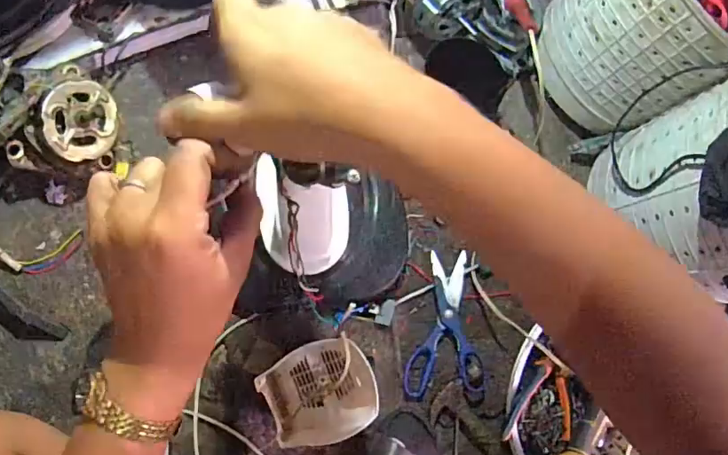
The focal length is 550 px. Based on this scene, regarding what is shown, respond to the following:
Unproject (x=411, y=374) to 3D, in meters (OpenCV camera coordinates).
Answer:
(0.069, 0.197, 0.731)

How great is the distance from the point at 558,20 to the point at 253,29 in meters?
0.658

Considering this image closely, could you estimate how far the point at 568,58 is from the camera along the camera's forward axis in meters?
0.763

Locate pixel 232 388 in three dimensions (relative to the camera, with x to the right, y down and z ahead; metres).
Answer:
(-0.172, 0.213, 0.692)

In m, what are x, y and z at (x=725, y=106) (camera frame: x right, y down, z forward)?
(0.429, -0.153, 0.529)

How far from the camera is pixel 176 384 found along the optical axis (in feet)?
0.877

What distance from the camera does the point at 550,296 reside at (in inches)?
8.39

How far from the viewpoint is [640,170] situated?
0.681 m

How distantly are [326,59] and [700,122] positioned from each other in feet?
1.855

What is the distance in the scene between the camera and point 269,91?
0.225 m

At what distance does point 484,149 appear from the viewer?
206 millimetres

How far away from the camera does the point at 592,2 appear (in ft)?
2.190

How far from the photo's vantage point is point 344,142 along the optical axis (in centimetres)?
21.9

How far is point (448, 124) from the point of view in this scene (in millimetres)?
209

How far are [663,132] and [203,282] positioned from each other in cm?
64.4
